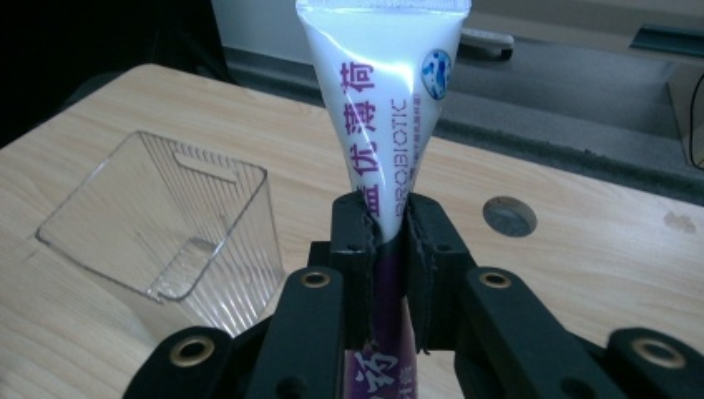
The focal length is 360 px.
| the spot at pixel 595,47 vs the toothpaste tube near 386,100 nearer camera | the toothpaste tube near 386,100 |
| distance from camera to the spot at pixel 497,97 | 145.6 centimetres |
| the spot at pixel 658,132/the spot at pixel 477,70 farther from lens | the spot at pixel 477,70 |
